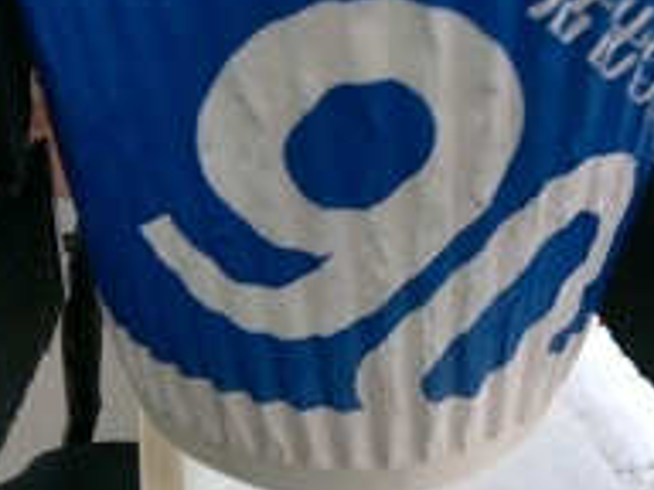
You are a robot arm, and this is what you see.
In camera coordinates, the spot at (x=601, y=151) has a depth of 7 cm.
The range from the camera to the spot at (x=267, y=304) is 8 cm.
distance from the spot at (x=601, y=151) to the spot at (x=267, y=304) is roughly 4 cm
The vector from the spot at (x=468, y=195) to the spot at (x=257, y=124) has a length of 2 cm.
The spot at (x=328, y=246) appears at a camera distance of 7 cm.
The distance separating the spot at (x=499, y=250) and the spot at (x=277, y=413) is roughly 3 cm.
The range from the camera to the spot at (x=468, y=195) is 7 cm.
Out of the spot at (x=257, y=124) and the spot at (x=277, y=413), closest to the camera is the spot at (x=257, y=124).
